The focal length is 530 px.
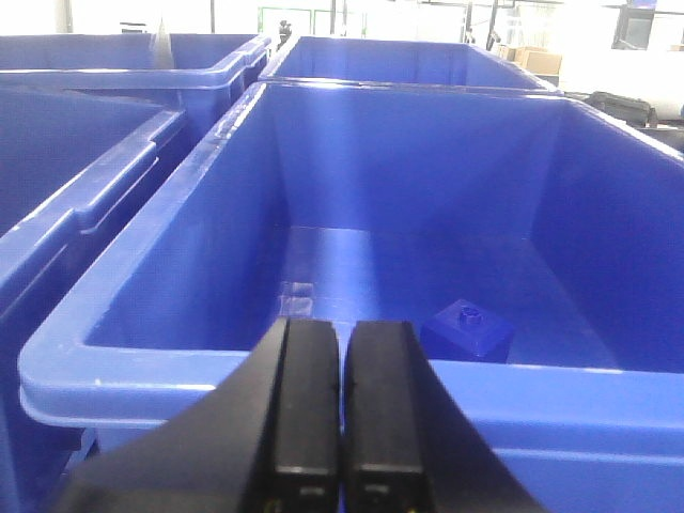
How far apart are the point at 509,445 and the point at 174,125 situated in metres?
0.361

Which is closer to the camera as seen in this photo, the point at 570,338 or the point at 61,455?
the point at 61,455

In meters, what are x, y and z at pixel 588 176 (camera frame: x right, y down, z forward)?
(0.240, -0.052, 0.494)

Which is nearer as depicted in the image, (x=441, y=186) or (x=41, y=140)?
(x=41, y=140)

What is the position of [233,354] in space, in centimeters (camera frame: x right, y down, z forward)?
(-3.0, 3.8, 16.3)

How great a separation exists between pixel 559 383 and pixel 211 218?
216 mm

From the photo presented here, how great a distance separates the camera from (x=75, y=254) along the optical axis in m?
0.257

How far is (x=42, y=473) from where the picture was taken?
24.7cm

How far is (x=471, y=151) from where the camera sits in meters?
0.581

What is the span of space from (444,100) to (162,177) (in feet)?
1.033

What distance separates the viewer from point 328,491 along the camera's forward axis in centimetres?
7.5

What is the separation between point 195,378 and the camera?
0.151m

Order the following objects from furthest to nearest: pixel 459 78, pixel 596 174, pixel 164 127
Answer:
pixel 459 78 → pixel 596 174 → pixel 164 127

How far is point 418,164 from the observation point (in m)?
0.590

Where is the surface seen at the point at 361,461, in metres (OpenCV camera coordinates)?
(0.004, 0.031, 0.072)

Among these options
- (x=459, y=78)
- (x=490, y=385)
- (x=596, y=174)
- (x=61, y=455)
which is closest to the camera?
(x=490, y=385)

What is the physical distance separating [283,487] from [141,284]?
0.152 metres

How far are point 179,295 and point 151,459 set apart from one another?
19.9 cm

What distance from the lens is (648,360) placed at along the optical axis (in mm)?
383

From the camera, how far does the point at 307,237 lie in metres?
0.599

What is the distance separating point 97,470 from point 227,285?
1.000 ft

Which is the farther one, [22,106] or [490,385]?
[22,106]

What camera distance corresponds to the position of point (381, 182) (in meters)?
0.600
